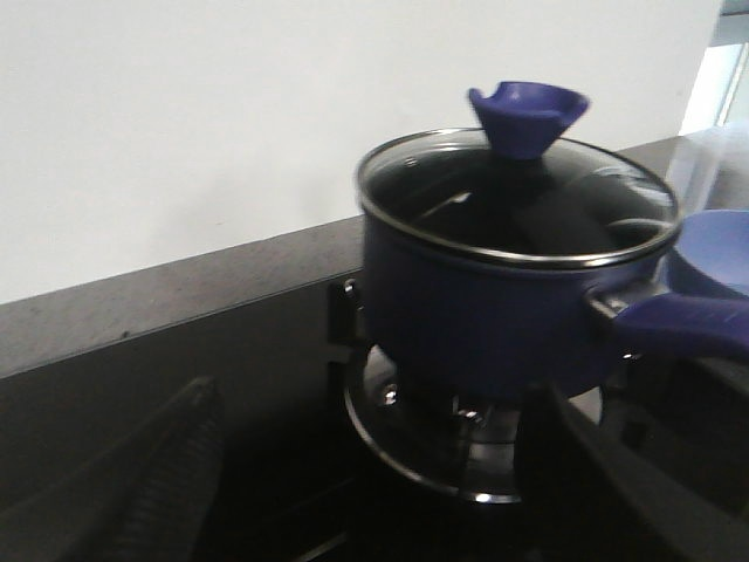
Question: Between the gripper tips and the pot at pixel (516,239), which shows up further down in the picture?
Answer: The gripper tips are further down in the picture.

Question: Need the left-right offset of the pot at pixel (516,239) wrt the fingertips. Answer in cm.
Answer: 6.4 cm to the right, more or less.

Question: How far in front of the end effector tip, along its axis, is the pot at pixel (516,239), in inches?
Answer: About 5.5 in along the axis.

